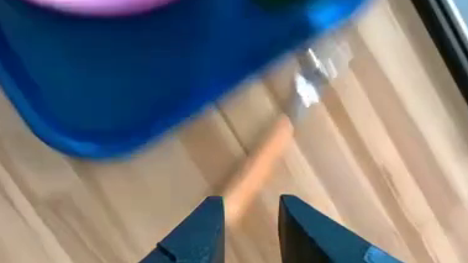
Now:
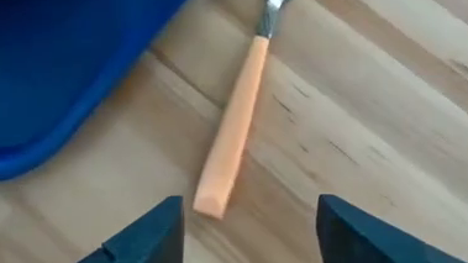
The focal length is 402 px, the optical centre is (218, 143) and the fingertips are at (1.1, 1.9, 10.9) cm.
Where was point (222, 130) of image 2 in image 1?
[245, 169]
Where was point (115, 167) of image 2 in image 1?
[164, 170]
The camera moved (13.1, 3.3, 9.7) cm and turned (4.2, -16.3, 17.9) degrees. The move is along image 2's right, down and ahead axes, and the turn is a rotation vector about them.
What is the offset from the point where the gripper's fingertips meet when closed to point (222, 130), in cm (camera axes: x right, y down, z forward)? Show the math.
In image 1: (245, 169)
Lens distortion: small
Without the rotation = (245, 169) rotated by (-4.2, 16.3, -17.9) degrees = (376, 172)
Shift in x = 376 - 222 = 154 px
Pixels from centre = 376 - 218 = 158 px
Depth = (focal length · move right - pixels from centre · move ahead) / shift = (402 · 13.1 - 158 · 9.7) / 154 = (5266.2 - 1532.6) / 154 = 3733.6 / 154 = 24.2 cm
Right of the camera = (x - centre x) · depth / focal length = (222 - 218) · 24.2 / 402 = 0.2 cm
Down from the camera = (y - centre y) · depth / focal length = (130 - 143) · 24.2 / 402 = -0.8 cm
Offset = (right, down, depth) - fingertips = (0.2, -0.8, 24.2) - (1.1, 1.9, 10.9) = (-0.9, -2.7, 13.3) cm
If I closed now, would that point be between the fingertips? no
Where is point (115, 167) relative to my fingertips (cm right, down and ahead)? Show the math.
In image 1: (164, 170)
Lens distortion: small
Without the rotation = (164, 170) rotated by (-4.2, 16.3, -17.9) degrees = (293, 197)
Shift in x = 293 - 115 = 178 px
Pixels from centre = 293 - 218 = 75 px
Depth = (focal length · move right - pixels from centre · move ahead) / shift = (402 · 13.1 - 75 · 9.7) / 178 = (5266.2 - 727.5) / 178 = 4538.7 / 178 = 25.5 cm
Right of the camera = (x - centre x) · depth / focal length = (115 - 218) · 25.5 / 402 = -6.5 cm
Down from the camera = (y - centre y) · depth / focal length = (167 - 143) · 25.5 / 402 = 1.5 cm
Offset = (right, down, depth) - fingertips = (-6.5, 1.5, 25.5) - (1.1, 1.9, 10.9) = (-7.6, -0.4, 14.6) cm
If I closed now, would that point be between the fingertips? no
